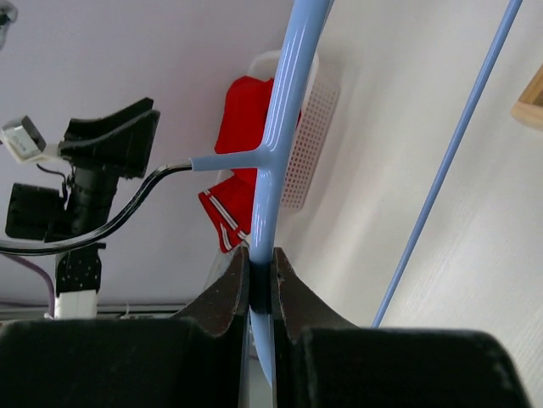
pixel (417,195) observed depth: 20 inches
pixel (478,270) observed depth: 17 inches
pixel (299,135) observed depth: 24 inches
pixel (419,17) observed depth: 22 inches
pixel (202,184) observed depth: 34 inches
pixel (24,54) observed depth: 23 inches
